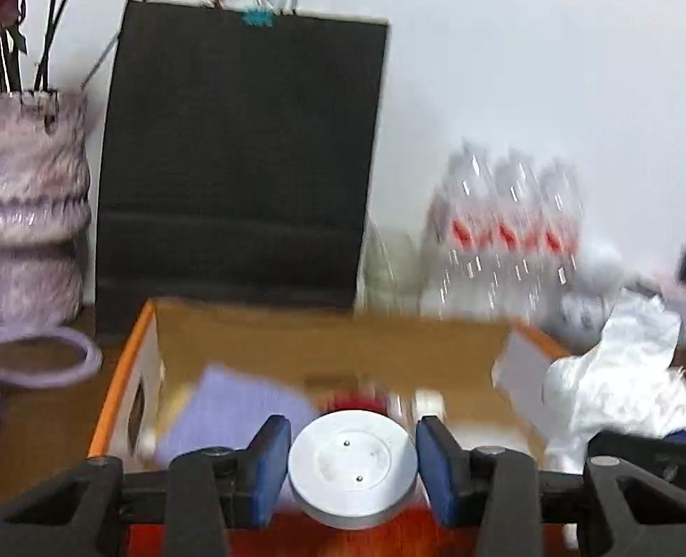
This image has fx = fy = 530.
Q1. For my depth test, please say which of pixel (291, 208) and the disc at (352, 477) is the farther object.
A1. pixel (291, 208)

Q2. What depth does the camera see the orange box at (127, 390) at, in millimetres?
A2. 297

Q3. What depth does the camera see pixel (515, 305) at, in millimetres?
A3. 660

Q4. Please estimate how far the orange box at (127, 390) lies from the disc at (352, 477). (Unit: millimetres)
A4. 213

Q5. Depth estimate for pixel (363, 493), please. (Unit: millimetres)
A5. 129

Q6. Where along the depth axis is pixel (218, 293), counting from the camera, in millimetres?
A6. 500

